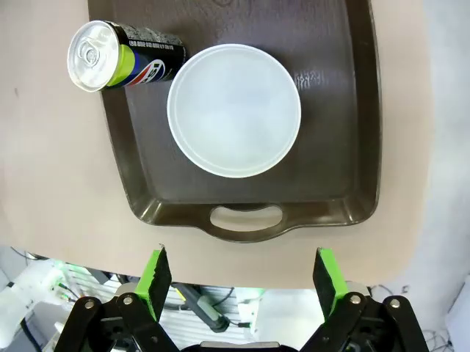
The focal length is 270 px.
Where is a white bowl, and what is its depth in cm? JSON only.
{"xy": [233, 106], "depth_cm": 25.8}
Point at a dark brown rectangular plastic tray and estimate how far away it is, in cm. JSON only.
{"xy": [324, 185], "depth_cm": 27.5}
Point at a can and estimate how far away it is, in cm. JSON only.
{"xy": [111, 54], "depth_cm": 14.7}
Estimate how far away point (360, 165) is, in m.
0.26
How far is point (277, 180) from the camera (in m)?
0.28
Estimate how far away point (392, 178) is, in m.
0.26
